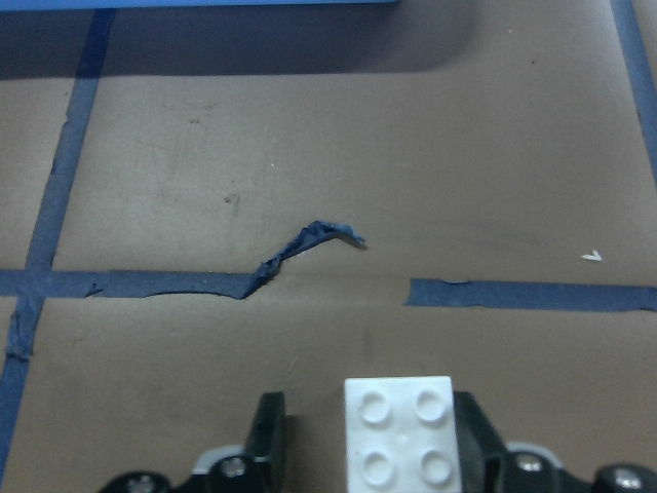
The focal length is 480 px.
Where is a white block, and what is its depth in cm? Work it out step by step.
Location: (402, 449)
Edge pixels: (345, 437), (455, 434)
Span in the image = √((455 − 345)² + (437 − 434)²) = 110 px
Actual span ≈ 3.2 cm
Distance from the camera = focal length × actual span / span in the image = 480 × 3.2 / 110 = 14.0 cm
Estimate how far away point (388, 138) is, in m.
0.20
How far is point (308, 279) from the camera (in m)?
0.17
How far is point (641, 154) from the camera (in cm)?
19.4
